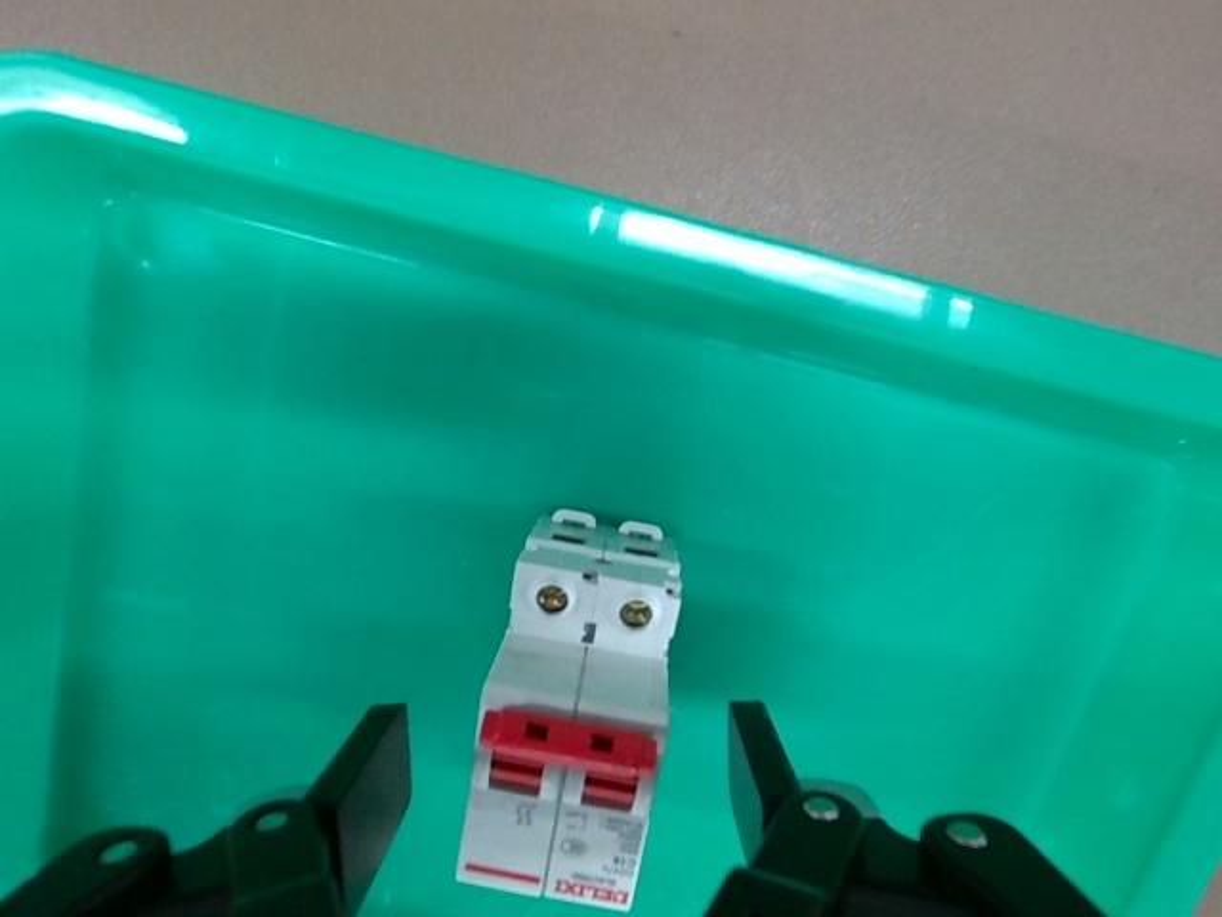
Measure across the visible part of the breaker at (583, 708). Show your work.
Actual size ≈ 3.4 cm
Edges: (484, 692), (667, 722)
Size in the image = √((667 − 484)² + (722 − 692)²) = 185 px
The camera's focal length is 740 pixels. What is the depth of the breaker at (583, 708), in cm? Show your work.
Depth = focal length × actual size ÷ size in the image = 740 × 3.4 ÷ 185 = 13.6 cm
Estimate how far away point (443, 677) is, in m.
0.206
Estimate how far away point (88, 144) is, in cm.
16.2
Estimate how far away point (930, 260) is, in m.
0.176
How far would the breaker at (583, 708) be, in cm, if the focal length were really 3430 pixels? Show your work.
Depth = focal length × actual size ÷ size in the image = 3430 × 3.4 ÷ 185 = 63.0 cm
